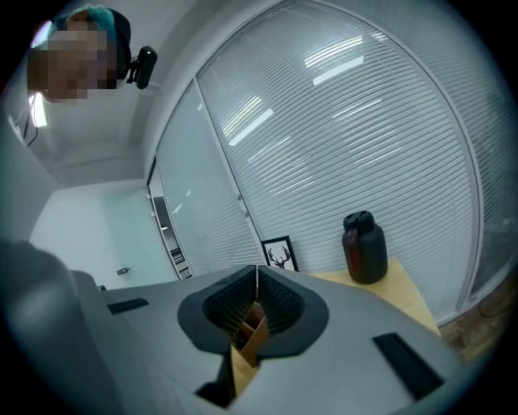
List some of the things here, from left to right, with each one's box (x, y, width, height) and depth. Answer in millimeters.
- framed deer picture: [261, 236, 38, 36], 538 mm
- black bottle: [342, 211, 46, 74], 271 mm

